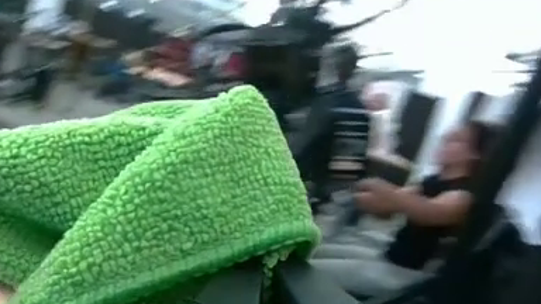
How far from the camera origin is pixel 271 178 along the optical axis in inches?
4.15

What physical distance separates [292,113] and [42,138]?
288 mm

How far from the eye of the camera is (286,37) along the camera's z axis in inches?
15.64

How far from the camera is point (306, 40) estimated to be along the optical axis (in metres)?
0.407

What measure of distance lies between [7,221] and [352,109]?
11.72 inches

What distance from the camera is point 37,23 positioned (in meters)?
5.064

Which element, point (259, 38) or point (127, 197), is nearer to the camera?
point (127, 197)

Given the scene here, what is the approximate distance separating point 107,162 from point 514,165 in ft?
2.340

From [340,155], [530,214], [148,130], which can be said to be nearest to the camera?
[148,130]

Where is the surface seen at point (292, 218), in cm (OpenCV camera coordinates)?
(0.5, 1.5, 10.2)

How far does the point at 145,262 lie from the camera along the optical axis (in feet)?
0.307

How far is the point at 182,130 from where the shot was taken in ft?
0.348

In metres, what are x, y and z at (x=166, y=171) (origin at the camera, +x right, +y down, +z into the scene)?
(-0.023, 0.004, 0.100)

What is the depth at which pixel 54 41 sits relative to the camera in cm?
513.0

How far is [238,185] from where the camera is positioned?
0.103 metres

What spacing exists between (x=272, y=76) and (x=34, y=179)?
293mm

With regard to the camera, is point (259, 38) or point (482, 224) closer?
point (259, 38)

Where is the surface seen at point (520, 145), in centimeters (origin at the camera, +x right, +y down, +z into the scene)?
(35.9, -0.7, 69.8)

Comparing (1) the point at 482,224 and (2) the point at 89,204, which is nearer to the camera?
(2) the point at 89,204

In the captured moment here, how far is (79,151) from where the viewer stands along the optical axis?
0.114 meters

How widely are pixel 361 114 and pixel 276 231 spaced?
28.8 centimetres

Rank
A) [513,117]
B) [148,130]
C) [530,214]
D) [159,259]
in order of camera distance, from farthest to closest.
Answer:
[530,214]
[513,117]
[148,130]
[159,259]

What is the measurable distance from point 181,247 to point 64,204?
37 mm
